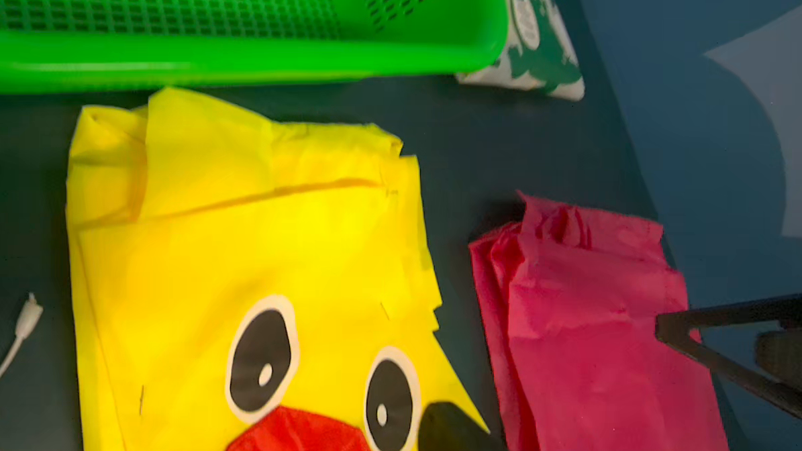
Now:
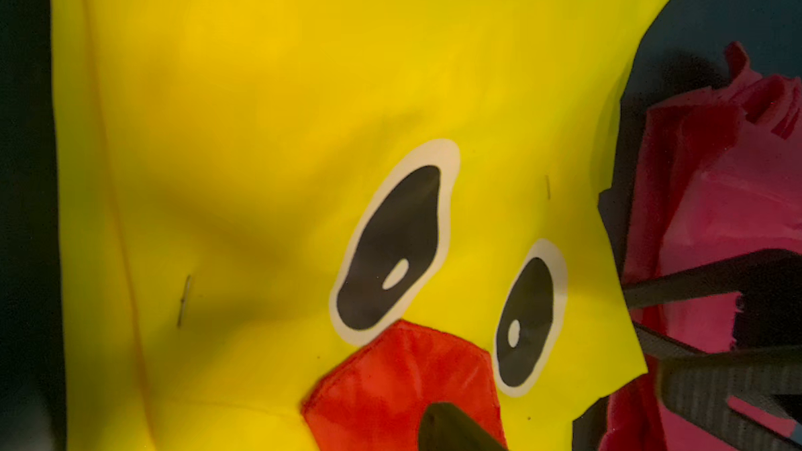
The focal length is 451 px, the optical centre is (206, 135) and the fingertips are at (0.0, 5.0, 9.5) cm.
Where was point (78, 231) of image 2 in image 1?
[86, 369]
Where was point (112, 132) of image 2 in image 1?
[101, 316]
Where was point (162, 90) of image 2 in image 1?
[120, 298]
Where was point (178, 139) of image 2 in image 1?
[132, 314]
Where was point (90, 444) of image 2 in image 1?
out of view
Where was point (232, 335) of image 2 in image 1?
[169, 418]
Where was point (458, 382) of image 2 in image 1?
[336, 450]
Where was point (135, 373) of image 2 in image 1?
[119, 443]
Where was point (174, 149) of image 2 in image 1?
[130, 320]
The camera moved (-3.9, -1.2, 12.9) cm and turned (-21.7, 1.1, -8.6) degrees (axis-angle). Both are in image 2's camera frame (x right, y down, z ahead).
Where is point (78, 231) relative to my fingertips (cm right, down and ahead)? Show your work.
In image 1: (86, 369)
Lens distortion: small, but non-square pixels can throw off triangulation
Estimated depth ≈ 9.6 cm
Right of the camera ≈ -2.7 cm
Down from the camera ≈ 1.9 cm
Offset = (right, down, depth) - fingertips = (-2.7, 1.9, 9.6) - (0.0, 5.0, 9.5) = (-2.7, -3.1, 0.1) cm
Between the fingers? no
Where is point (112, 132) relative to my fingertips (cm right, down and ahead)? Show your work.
In image 1: (101, 316)
Lens distortion: small, but non-square pixels can throw off triangulation
Estimated depth ≈ 9.4 cm
Right of the camera = (x - centre x) · depth / focal length = (112 - 206) · 9.4 / 451 = -2.0 cm
Down from the camera = (y - centre y) · depth / focal length = (132 - 135) · 9.4 / 451 = -0.1 cm
Offset = (right, down, depth) - fingertips = (-2.0, -0.1, 9.4) - (0.0, 5.0, 9.5) = (-2.0, -5.1, -0.1) cm
Between the fingers? no
